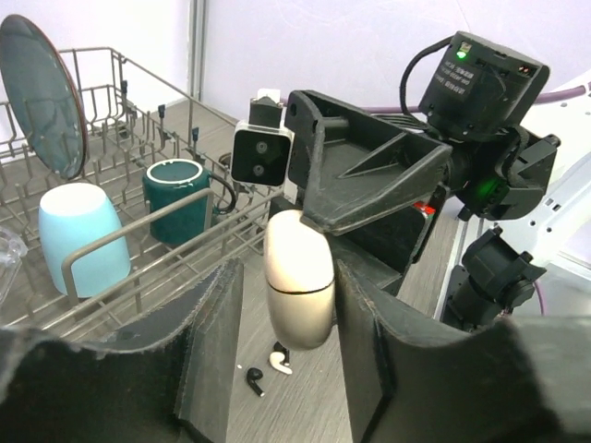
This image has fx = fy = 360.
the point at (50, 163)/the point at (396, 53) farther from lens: the point at (396, 53)
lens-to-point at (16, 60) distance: 46.6 cm
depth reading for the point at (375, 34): 67.0 cm
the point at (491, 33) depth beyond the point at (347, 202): 45.5 cm
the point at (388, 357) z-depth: 6.8 cm
